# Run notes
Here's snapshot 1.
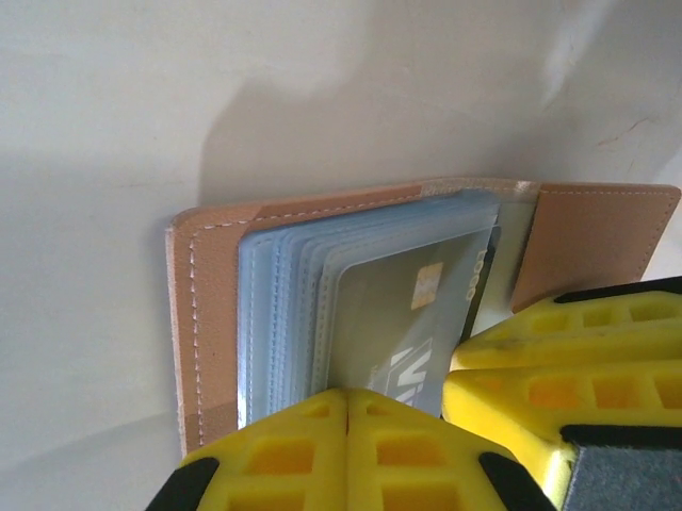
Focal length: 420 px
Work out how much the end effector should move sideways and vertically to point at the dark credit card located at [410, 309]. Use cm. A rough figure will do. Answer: 1 centimeter to the right, 2 centimeters up
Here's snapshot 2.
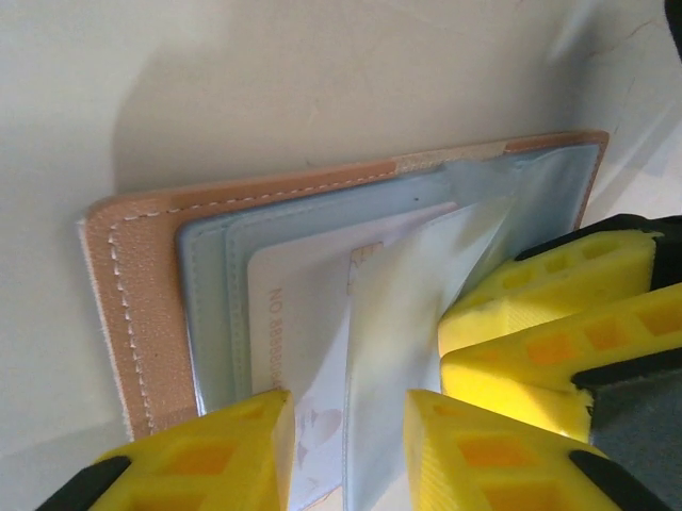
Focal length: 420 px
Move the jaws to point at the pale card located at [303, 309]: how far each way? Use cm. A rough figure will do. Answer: 1 centimeter to the left, 2 centimeters up
